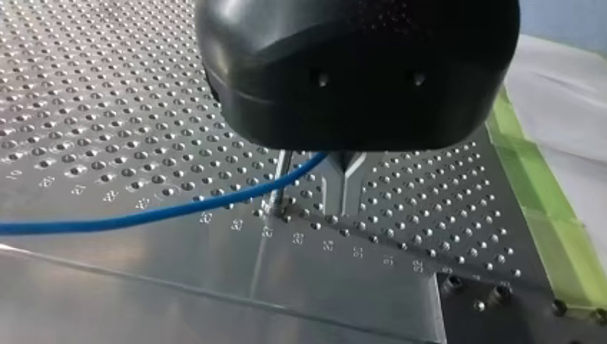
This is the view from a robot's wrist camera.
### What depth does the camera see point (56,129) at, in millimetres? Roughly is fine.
309 millimeters

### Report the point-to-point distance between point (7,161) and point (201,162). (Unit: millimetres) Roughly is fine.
119 millimeters

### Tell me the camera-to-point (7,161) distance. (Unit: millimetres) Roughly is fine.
277 millimeters

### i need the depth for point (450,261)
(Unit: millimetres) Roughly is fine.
291 millimeters

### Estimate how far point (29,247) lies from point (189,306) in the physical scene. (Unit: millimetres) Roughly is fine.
92 millimeters

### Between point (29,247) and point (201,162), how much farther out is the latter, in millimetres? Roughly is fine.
83 millimeters

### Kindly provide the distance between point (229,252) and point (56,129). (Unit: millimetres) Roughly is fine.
162 millimeters

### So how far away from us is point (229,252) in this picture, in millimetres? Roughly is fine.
258 millimeters

